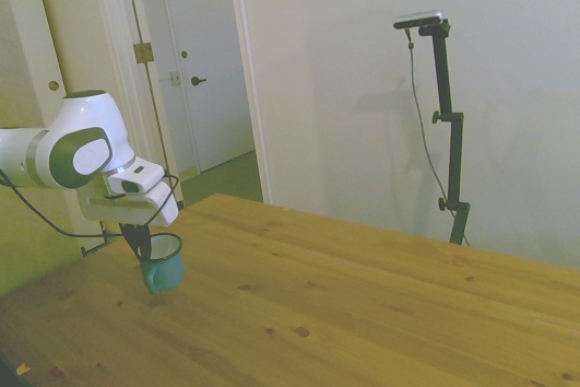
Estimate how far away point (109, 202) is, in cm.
79.7
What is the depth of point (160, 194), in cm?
75.2
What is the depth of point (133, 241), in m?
0.831
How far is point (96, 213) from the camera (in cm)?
82.1
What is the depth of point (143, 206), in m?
0.769
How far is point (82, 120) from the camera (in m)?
0.672
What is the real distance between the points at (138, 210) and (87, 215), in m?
0.130
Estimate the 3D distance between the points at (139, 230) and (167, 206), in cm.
9.6
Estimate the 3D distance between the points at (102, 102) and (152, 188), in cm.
16.7
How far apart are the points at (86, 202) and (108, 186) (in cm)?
11.2
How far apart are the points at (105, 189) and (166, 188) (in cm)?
10.2
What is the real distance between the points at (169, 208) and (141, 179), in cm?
7.4
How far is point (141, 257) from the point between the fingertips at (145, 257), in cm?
1.2
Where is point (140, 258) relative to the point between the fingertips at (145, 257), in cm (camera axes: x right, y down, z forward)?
-0.8, 0.0, -1.0
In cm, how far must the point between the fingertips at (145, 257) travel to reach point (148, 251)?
1.9
